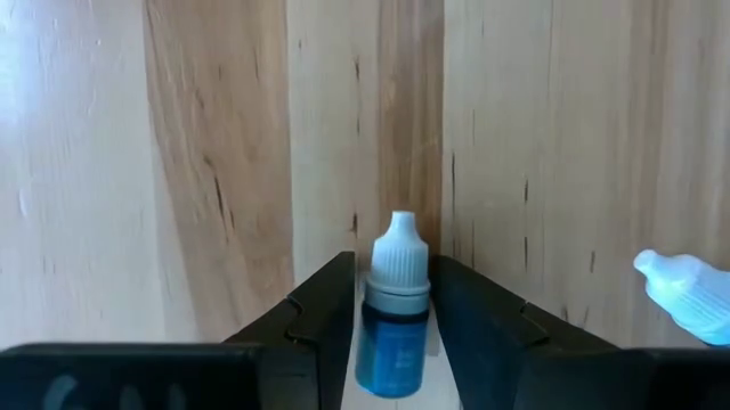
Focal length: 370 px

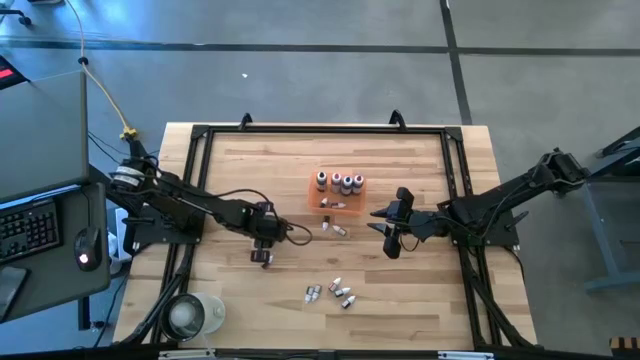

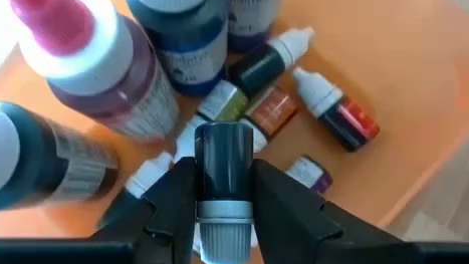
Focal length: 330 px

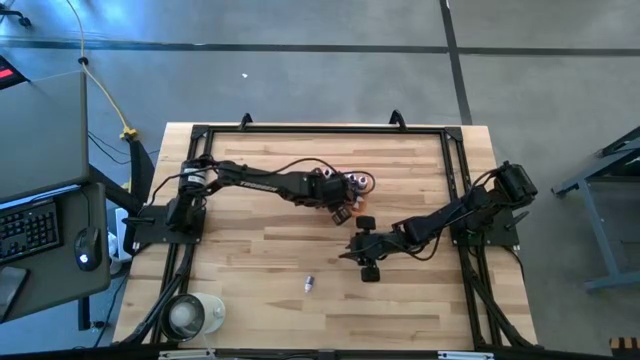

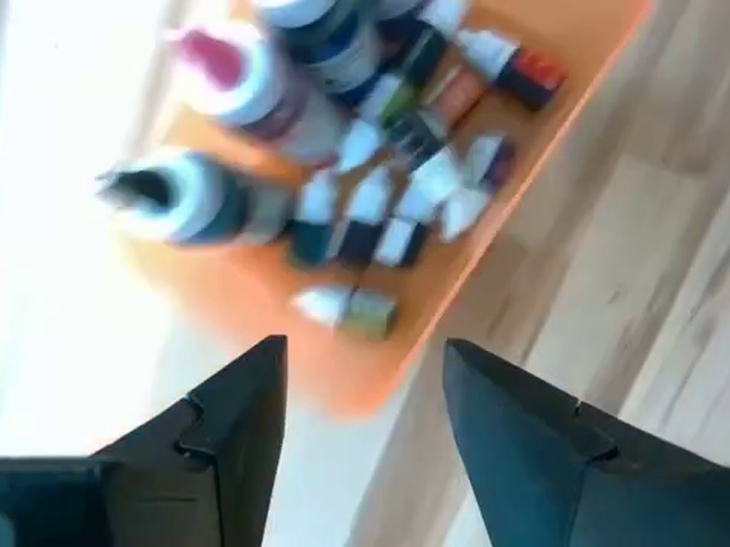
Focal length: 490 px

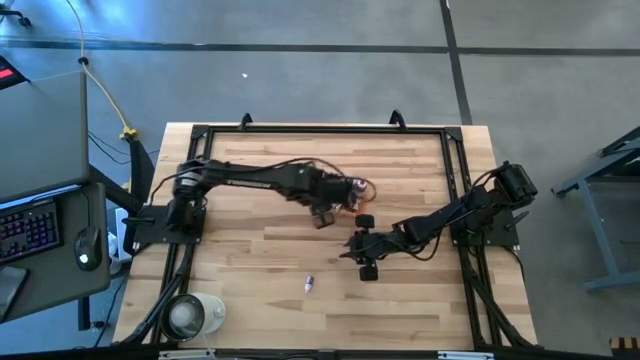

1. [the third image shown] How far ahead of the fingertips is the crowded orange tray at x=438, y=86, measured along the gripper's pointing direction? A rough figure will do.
Approximately 7 centimetres.
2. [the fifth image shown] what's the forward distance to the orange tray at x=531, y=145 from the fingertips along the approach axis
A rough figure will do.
Close to 12 centimetres.
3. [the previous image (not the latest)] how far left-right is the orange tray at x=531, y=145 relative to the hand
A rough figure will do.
Best guess: 8 centimetres right.
